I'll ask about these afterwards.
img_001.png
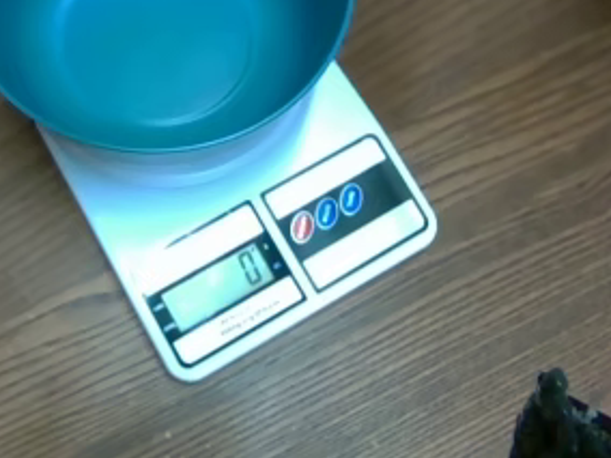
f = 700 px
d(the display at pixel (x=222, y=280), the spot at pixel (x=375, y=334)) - 0.082 meters
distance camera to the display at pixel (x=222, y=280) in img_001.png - 0.336 meters
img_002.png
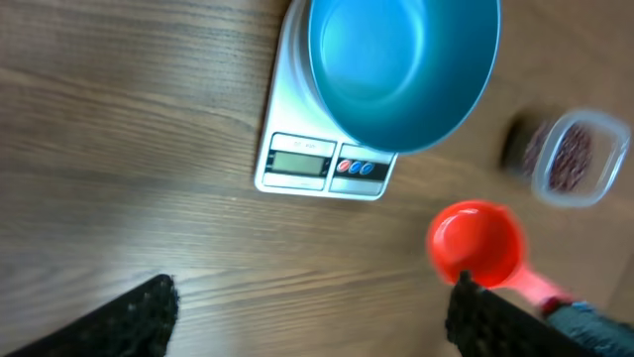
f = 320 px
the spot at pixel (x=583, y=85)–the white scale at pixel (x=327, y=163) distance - 0.444 meters
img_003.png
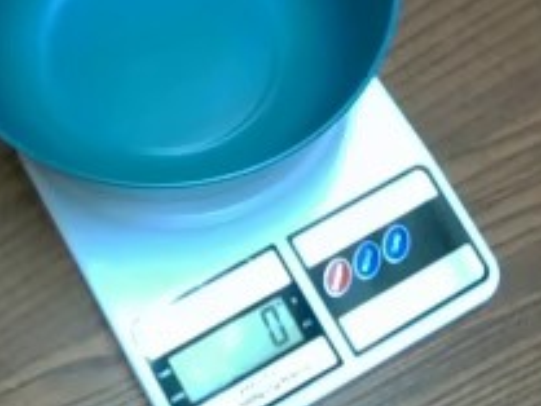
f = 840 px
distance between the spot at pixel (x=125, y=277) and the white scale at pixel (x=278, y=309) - 0.063 meters
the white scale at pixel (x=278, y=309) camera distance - 0.340 meters
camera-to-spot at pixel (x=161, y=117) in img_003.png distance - 0.346 meters
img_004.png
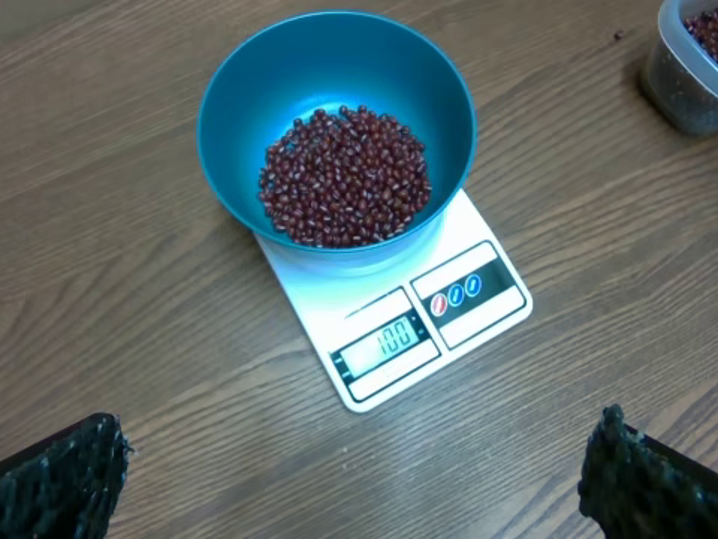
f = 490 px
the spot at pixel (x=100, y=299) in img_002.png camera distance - 0.300 meters
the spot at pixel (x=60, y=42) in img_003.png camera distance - 0.346 meters
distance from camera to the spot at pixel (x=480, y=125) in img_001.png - 0.398 meters
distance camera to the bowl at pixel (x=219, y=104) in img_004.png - 0.306 meters
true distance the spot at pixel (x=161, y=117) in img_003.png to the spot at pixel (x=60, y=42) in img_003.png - 0.053 meters
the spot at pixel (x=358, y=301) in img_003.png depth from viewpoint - 0.345 meters
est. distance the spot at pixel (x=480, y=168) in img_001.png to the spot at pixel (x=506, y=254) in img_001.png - 0.047 meters
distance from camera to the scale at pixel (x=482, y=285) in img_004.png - 0.347 meters
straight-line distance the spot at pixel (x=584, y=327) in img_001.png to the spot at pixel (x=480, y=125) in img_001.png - 0.115 meters
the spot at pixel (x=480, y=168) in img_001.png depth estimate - 0.392 meters
